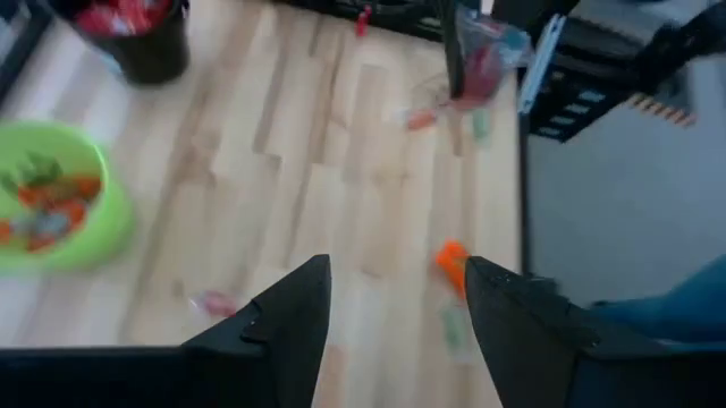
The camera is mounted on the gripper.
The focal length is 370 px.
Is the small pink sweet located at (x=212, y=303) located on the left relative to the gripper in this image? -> yes
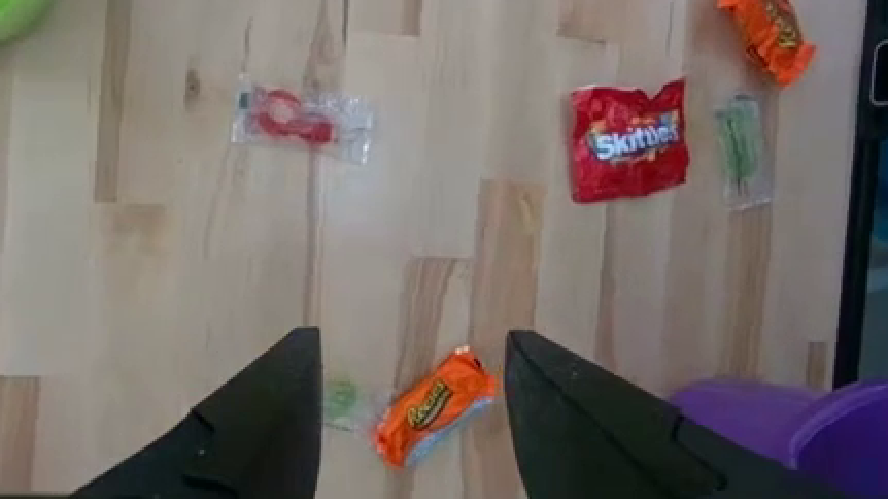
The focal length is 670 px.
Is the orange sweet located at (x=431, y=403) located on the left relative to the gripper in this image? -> no
